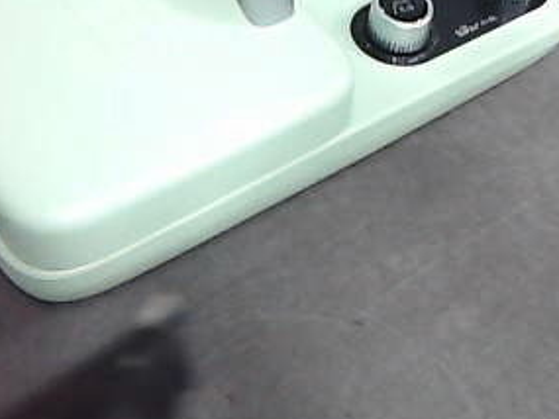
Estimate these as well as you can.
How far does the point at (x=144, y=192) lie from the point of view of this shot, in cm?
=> 37.5 centimeters, roughly.
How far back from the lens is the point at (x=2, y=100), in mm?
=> Close to 389 millimeters.
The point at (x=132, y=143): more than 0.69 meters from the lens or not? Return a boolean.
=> false
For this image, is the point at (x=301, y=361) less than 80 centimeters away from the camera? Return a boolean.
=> true
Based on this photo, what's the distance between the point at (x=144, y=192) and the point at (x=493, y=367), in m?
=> About 0.183 meters, straight-line.
